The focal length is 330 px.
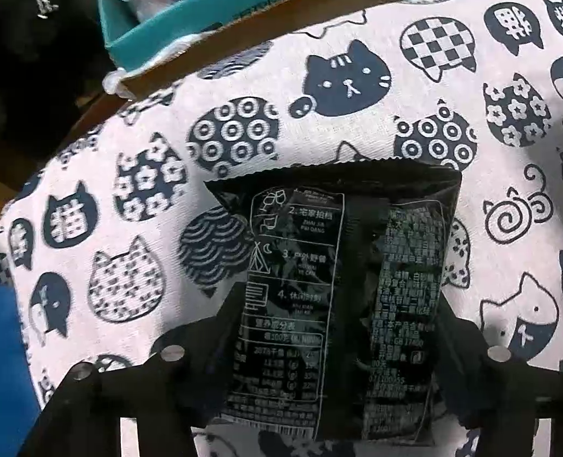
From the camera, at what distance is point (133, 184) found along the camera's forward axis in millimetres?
146

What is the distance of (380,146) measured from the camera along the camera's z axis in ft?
0.434

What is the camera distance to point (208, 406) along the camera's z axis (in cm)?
7.4

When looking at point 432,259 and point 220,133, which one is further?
point 220,133

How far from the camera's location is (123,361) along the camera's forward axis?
128 mm

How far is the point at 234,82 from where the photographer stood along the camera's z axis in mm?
140

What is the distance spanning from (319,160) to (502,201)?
83 millimetres

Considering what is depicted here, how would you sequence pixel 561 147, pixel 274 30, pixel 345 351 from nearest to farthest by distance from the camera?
pixel 345 351
pixel 561 147
pixel 274 30

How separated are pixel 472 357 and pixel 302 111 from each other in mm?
115

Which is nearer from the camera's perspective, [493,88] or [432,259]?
[432,259]

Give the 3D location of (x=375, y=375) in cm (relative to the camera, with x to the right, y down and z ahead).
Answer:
(2.6, 4.5, 9.0)

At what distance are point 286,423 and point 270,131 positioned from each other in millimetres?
112

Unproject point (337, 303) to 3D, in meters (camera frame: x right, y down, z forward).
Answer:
(0.016, 0.022, 0.095)

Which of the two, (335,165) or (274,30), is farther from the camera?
(274,30)

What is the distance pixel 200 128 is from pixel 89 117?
0.534m

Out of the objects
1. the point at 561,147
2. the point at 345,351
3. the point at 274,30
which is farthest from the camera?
the point at 274,30

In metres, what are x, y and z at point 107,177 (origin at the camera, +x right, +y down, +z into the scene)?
(-0.088, -0.023, 0.149)

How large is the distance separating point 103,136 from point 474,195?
0.182m

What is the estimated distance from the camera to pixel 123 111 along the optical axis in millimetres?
155

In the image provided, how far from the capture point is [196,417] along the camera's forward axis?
0.071m

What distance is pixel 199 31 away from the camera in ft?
0.820

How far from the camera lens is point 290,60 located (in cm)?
13.7

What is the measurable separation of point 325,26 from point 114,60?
20.9cm
